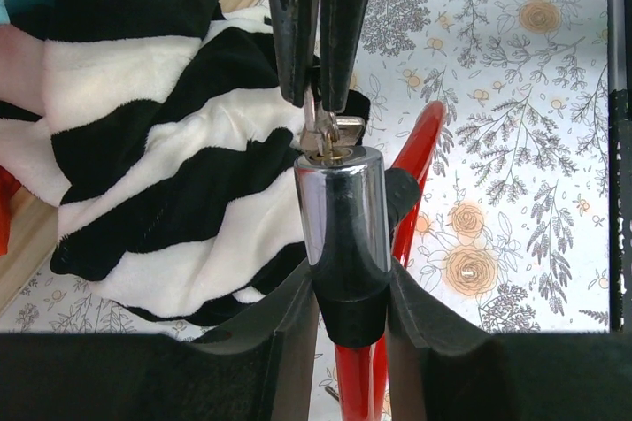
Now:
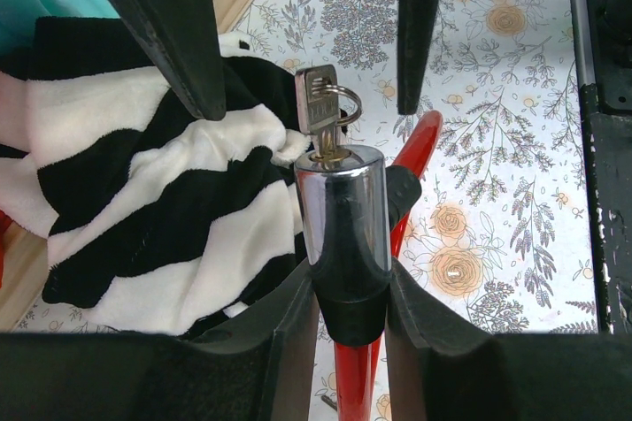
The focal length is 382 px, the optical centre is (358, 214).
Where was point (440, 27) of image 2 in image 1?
[471, 19]
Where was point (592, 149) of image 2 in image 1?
[618, 156]
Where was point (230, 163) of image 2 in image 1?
[249, 143]
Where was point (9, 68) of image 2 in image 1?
[27, 26]
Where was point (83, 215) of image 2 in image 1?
[97, 186]
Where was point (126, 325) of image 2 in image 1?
[133, 302]
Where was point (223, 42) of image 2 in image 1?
[248, 16]
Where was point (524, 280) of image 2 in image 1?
[538, 285]
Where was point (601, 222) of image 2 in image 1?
[621, 232]
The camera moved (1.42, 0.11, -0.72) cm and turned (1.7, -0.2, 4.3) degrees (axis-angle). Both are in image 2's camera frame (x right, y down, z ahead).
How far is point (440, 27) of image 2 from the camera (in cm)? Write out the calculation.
In image 1: (471, 19)
Lens distortion: small
Without the rotation = (471, 19) rotated by (-1.7, 0.2, -4.3) degrees = (456, 25)
Parallax in x = 456 − 440 = 16 px
Pixels from centre = 456 − 358 = 98 px
Depth = (focal length × move right − pixels from centre × move ahead) / parallax = (382 × 1.42 − 98 × (-0.72)) / 16 = (542.44 − (-70.56)) / 16 = 613 / 16 = 38.3 cm
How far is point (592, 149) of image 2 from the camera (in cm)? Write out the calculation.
In image 1: (618, 156)
Lens distortion: small
Without the rotation = (618, 156) rotated by (-1.7, 0.2, -4.3) degrees = (614, 148)
Parallax in x = 614 − 592 = 22 px
Pixels from centre = 614 − 358 = 256 px
Depth = (focal length × move right − pixels from centre × move ahead) / parallax = (382 × 1.42 − 256 × (-0.72)) / 22 = (542.44 − (-184.32)) / 22 = 726.76 / 22 = 33.0 cm
